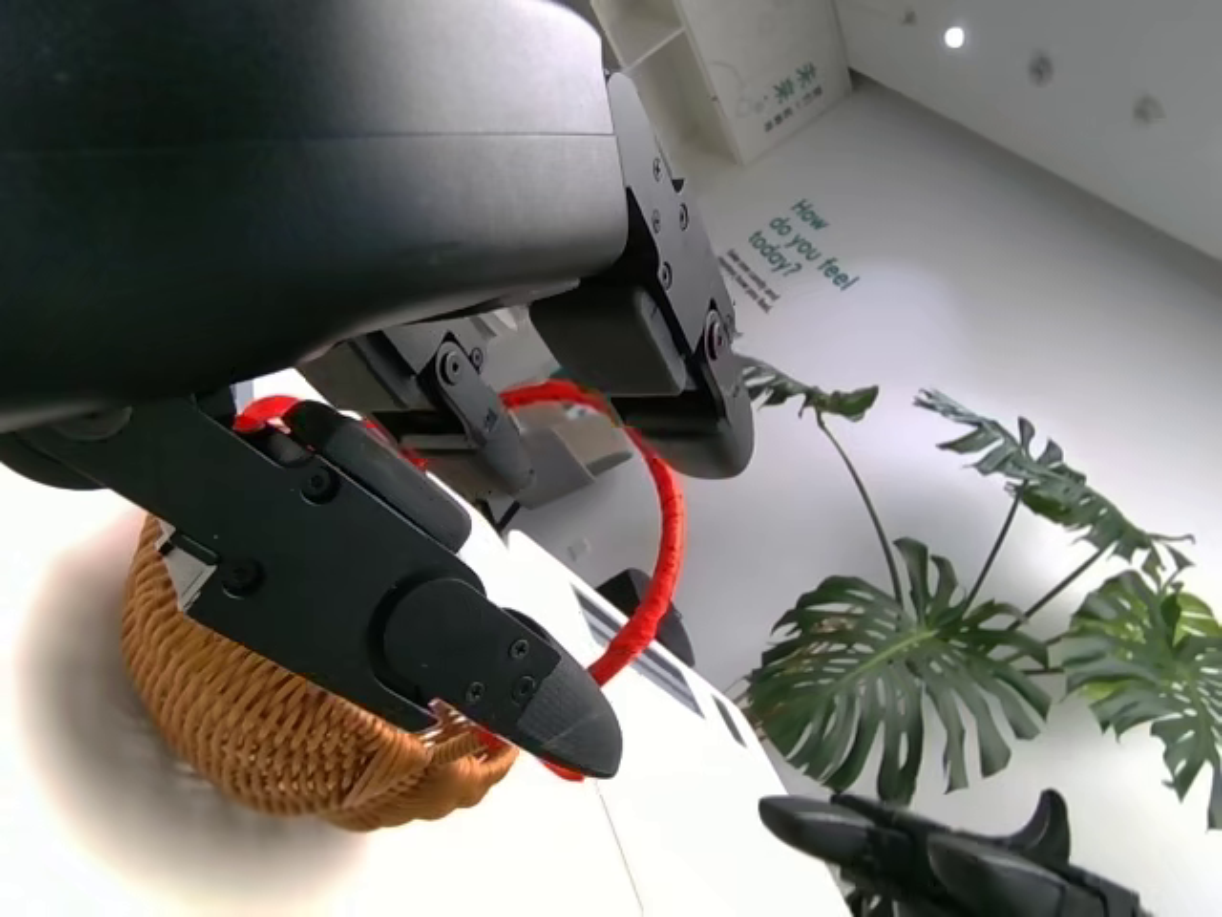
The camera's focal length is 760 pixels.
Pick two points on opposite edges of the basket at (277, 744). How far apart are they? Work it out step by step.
True span ≈ 13.6 cm
Edge pixels: (123, 614), (440, 817)
Span in pixels = √((440 - 123)² + (817 - 614)²) = 376 px
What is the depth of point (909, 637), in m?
1.58
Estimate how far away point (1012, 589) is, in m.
2.35
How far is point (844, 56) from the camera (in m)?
3.81
